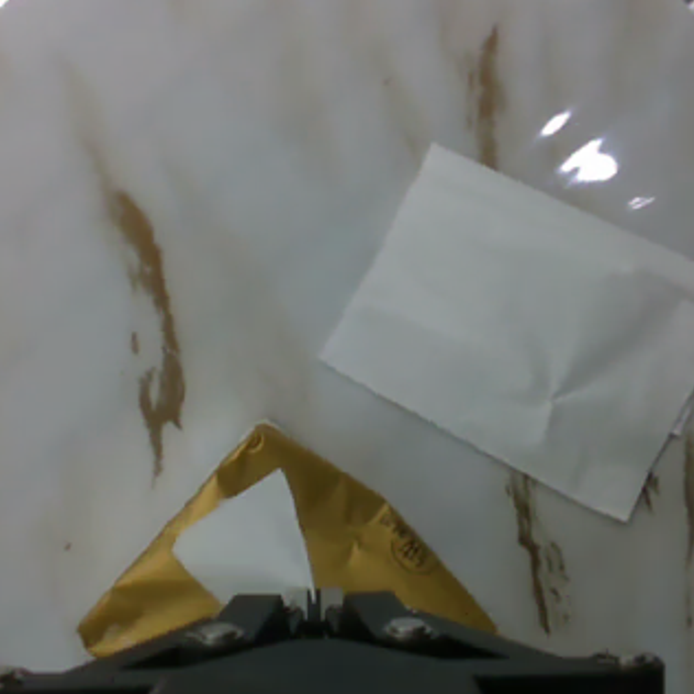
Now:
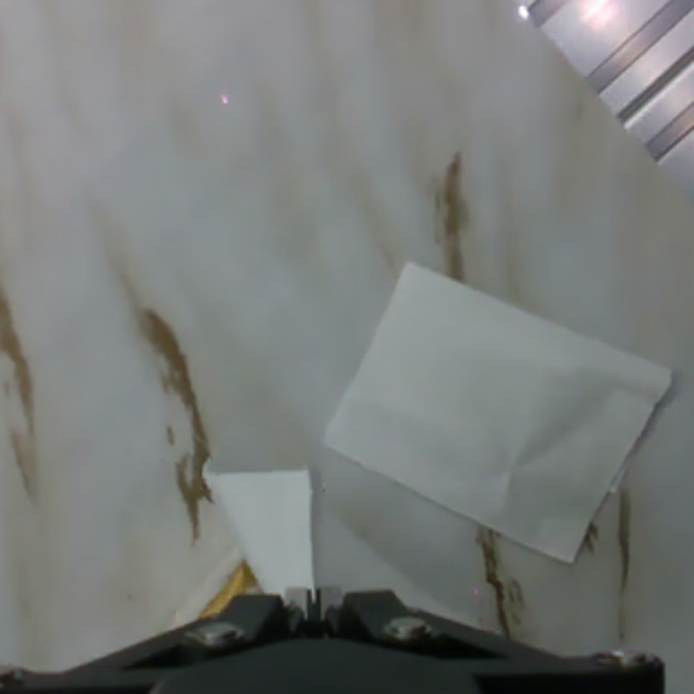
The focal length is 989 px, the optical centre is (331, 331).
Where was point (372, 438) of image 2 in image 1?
[382, 356]
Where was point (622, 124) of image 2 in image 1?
[686, 3]
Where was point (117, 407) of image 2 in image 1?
[73, 305]
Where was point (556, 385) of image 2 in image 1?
[608, 298]
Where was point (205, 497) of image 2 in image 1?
[172, 422]
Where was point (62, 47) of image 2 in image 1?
out of view
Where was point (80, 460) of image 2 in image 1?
[21, 369]
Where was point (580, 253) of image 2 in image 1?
[636, 145]
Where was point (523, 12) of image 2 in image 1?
out of view
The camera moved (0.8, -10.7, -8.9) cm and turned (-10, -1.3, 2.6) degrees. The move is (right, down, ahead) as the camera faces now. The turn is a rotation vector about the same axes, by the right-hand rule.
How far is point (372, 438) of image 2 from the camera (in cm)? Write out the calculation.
Match in image 1: (382, 356)
Lens distortion: small
With the camera's turn undone = (382, 356) rotated by (10, 1.3, -2.6) degrees = (402, 179)
Shift in y = 179 - 438 = -259 px
Pixels from centre = 179 - 331 = -152 px
Depth = (focal length * move down - pixels from centre * move ahead) / shift = (989 * (-10.7) - (-152) * (-8.9)) / (-259) = (-10582.3 - 1352.8) / (-259) = -11935.1 / (-259) = 46.1 cm
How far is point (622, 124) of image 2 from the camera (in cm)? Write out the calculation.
Match in image 1: (686, 3)
Lens distortion: small
With the camera's turn undone = (686, 3) rotated by (10, 1.3, -2.6) degrees = (721, -225)
Shift in y = -225 - 124 = -349 px
Pixels from centre = -225 - 331 = -556 px
Depth = (focal length * move down - pixels from centre * move ahead) / shift = (989 * (-10.7) - (-556) * (-8.9)) / (-349) = (-10582.3 - 4948.4) / (-349) = -15530.7 / (-349) = 44.5 cm
